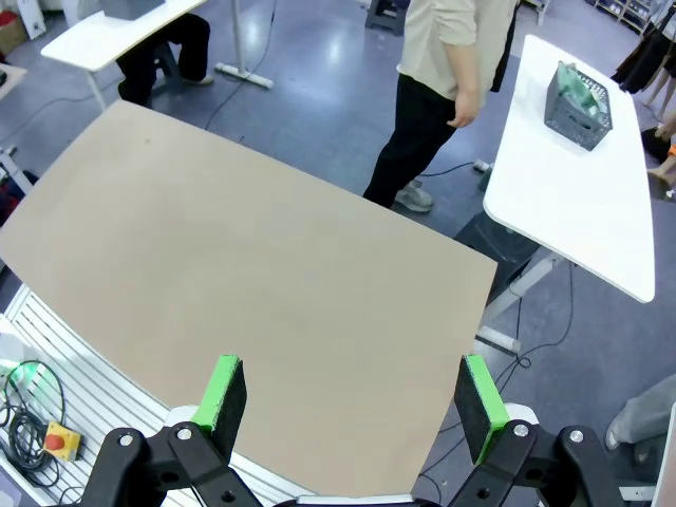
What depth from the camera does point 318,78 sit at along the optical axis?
242.2 cm

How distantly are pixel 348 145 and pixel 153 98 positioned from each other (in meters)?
1.407

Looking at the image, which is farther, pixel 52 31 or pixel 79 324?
pixel 52 31

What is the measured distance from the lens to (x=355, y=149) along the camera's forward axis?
2135mm

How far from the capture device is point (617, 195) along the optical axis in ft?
3.238

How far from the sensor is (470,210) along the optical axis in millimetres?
2021

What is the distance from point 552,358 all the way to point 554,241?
3.455 feet

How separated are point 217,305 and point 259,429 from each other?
256 mm

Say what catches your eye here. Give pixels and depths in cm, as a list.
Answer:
- towel [575, 79]: 99.7 cm
- table [242, 252]: 79.2 cm

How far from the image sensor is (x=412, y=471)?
618 mm

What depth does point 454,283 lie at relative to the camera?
798mm

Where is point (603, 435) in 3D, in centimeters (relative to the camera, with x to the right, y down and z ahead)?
(133.9, 88.4, 146.6)

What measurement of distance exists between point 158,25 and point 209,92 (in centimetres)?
109.9

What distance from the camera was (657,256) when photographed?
197.7cm

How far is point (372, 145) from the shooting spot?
85.05 inches

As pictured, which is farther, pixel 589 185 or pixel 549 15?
pixel 549 15

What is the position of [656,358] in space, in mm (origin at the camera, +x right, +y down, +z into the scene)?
(1878, 578, 1653)

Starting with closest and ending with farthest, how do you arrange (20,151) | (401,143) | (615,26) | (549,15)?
(401,143) < (20,151) < (549,15) < (615,26)
